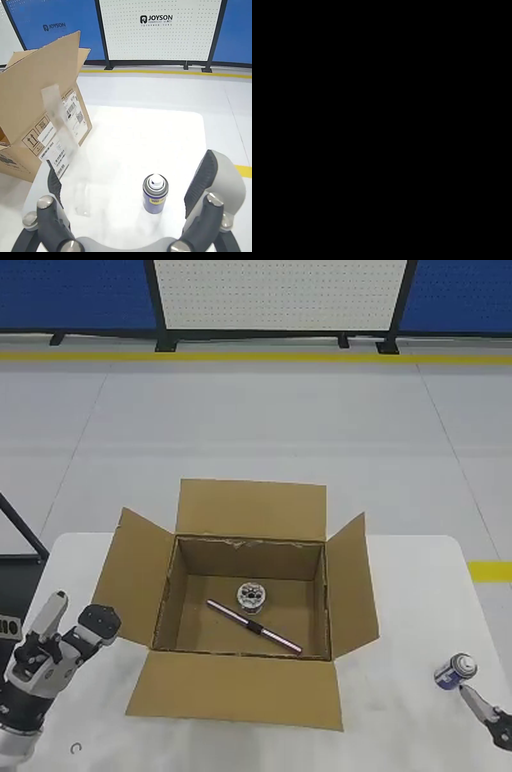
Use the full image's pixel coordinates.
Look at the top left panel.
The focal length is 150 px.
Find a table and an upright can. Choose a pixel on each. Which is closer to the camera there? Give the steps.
Table: pixel (139, 130), depth ~ 46.3 cm
Upright can: pixel (155, 194), depth ~ 24.6 cm
Compare the depths: 24.6 < 46.3
Closer: upright can
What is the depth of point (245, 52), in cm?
182.3
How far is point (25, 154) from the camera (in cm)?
27.4
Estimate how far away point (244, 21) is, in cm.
158.6
